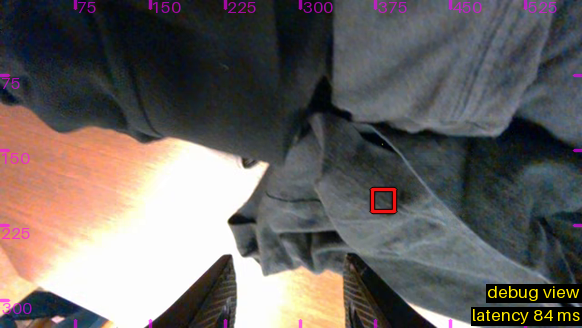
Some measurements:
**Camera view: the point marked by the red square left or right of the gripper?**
Right

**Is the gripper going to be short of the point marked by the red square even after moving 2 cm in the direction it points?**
Yes

